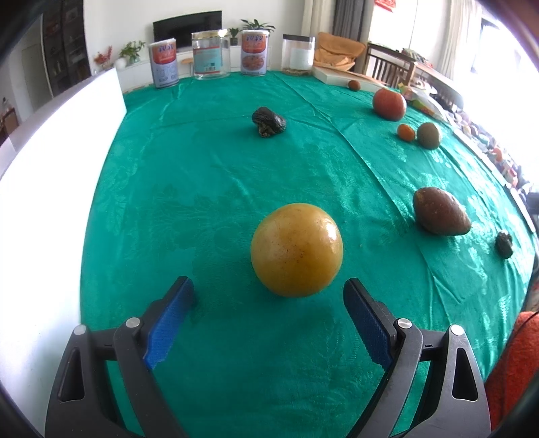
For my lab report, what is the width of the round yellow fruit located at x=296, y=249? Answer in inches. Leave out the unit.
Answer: 1.8
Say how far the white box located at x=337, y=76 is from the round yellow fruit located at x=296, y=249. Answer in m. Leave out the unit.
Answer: 0.499
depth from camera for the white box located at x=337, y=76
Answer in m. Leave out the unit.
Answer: 0.389
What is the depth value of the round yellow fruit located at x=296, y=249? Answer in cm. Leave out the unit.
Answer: 8.7
